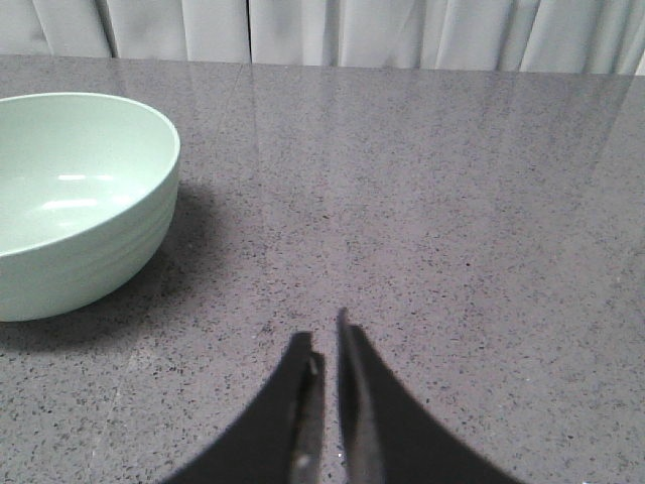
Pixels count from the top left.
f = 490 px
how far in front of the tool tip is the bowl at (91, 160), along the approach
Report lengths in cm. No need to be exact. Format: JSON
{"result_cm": 31}
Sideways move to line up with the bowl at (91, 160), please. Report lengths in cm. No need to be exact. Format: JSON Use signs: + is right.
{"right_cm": -19}
